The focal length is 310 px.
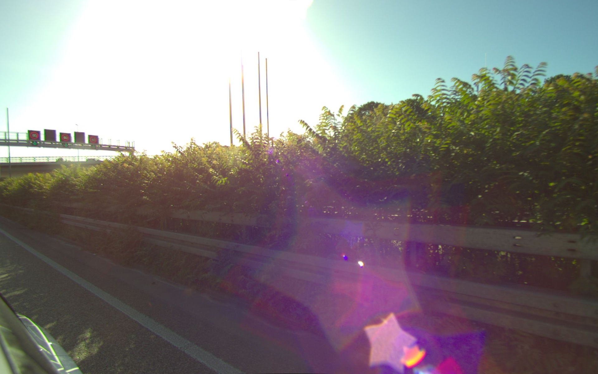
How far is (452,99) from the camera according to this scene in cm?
371

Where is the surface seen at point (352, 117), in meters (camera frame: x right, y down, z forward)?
(0.75, -0.85, 3.96)

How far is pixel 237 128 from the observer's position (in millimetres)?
4420

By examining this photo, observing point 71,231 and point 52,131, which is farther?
point 52,131

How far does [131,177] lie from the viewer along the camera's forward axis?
24.6 ft

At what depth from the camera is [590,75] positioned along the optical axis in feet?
10.9

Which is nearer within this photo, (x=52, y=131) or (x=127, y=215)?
(x=127, y=215)

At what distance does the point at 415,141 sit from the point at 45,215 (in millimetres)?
14661

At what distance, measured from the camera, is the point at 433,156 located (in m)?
2.98

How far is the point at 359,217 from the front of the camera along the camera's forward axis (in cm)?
364

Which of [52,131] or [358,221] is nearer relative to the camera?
[358,221]

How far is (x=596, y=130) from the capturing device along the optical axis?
241 centimetres

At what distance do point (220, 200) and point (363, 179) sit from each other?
300 cm

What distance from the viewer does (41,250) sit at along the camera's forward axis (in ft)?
27.5

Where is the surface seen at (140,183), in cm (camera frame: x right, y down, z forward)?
(-354, -5, 717)

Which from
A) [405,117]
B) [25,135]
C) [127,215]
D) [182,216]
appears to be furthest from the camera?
[25,135]

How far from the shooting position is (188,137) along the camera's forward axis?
20.1ft

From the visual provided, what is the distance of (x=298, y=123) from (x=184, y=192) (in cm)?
339

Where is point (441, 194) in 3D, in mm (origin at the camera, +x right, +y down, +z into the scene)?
(1384, 73, 2921)

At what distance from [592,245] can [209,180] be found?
4898 millimetres

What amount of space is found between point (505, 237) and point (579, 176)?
66 cm

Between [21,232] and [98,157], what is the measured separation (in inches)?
2487

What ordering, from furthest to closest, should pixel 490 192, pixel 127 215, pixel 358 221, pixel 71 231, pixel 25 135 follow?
pixel 25 135 → pixel 71 231 → pixel 127 215 → pixel 358 221 → pixel 490 192
